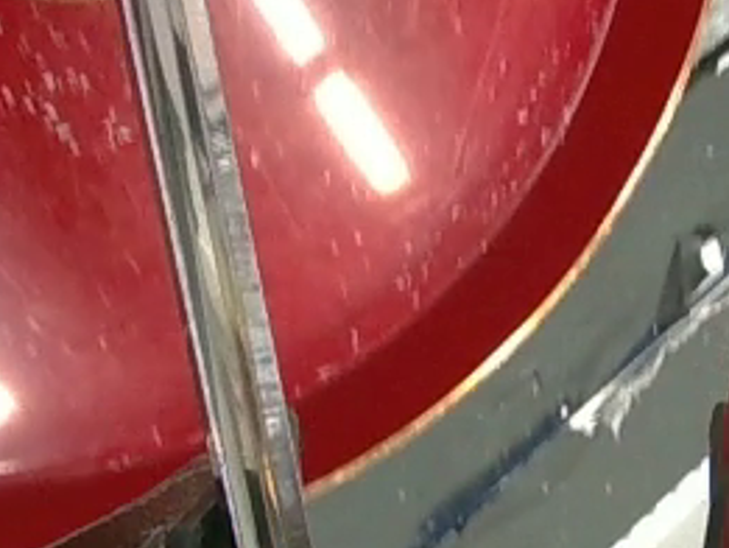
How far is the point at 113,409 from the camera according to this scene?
0.837ft

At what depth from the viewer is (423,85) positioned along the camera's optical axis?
26.2cm

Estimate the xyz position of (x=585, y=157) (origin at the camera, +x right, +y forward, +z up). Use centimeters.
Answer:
(5.7, 27.5, 3.0)

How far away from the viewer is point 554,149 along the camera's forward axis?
0.923 ft

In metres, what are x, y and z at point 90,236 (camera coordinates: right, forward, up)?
(-0.057, 0.241, 0.008)

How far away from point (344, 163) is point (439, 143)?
0.083 ft

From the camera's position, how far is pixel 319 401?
0.272 m

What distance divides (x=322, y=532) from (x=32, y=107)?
132mm

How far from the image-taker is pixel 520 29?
0.268m

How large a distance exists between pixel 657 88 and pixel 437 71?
0.182 feet

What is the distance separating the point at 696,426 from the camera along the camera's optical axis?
33.9 centimetres

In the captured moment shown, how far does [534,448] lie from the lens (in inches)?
12.36

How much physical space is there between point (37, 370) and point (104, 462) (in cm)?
2.7

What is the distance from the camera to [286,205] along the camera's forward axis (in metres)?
0.257

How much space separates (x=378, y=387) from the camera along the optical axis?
270 mm

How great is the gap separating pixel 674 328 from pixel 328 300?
11.3 centimetres

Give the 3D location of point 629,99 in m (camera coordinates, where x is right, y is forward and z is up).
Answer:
(0.067, 0.271, 0.044)
